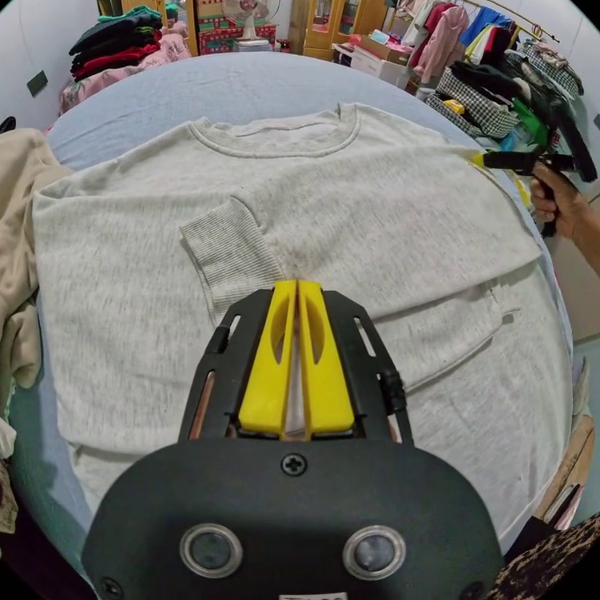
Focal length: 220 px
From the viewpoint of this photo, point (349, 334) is 9 cm away.
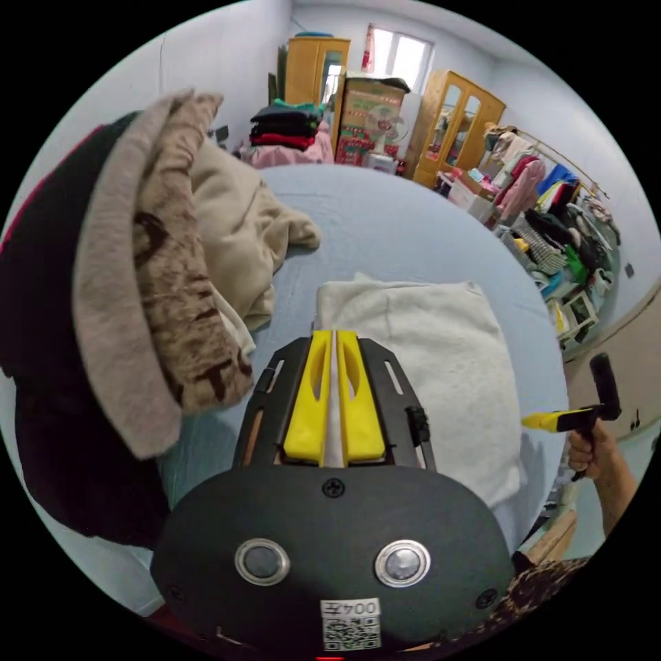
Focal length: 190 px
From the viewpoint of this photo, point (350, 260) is 32 cm away.
